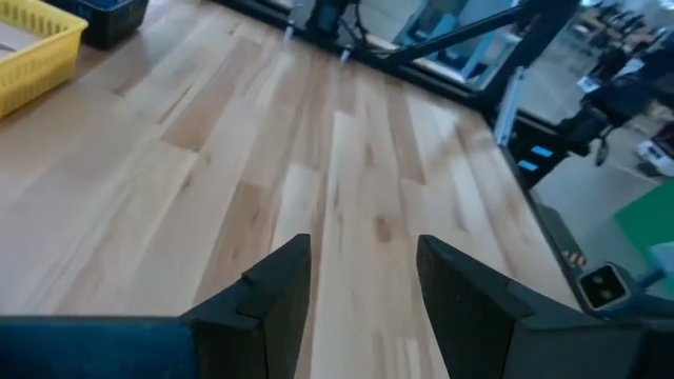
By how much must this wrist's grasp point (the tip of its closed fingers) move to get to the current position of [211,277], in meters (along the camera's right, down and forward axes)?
(-0.106, 0.044, 0.143)

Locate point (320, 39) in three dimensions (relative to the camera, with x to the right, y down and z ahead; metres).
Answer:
(-0.034, -0.276, 0.612)

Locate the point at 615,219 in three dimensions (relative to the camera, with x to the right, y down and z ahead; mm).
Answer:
(2261, 221, 2764)

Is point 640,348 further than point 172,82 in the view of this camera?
No

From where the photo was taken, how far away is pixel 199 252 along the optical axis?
0.863 feet

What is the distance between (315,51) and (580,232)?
256.7cm

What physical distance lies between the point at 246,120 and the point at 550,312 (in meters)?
0.377

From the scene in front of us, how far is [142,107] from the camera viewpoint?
1.124ft

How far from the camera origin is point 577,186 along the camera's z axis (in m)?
2.908

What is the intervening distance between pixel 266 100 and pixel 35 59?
226 millimetres

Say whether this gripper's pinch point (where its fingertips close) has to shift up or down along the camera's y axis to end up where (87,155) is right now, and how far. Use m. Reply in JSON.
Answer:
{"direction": "up", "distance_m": 0.050}

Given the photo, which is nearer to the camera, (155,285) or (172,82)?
(155,285)

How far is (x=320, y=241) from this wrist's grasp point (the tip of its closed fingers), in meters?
0.209

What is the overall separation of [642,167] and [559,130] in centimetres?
427.5

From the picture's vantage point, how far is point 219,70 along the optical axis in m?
0.443

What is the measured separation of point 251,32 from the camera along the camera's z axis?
1.817ft

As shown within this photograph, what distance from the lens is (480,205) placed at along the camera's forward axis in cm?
46.3

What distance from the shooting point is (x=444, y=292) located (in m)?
0.088

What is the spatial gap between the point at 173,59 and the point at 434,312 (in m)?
0.446

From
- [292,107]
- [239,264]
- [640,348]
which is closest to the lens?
[640,348]

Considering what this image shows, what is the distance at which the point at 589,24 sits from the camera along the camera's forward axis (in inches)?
164.46

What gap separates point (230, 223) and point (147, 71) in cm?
22.8

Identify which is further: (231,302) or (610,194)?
(610,194)

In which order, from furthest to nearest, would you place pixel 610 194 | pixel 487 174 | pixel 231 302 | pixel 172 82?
pixel 610 194
pixel 487 174
pixel 172 82
pixel 231 302

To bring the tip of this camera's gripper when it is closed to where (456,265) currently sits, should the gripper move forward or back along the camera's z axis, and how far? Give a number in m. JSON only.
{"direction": "back", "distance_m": 0.026}

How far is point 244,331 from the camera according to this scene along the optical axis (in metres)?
0.046

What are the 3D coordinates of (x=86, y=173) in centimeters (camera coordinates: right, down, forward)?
(-20.2, -1.5, 27.0)
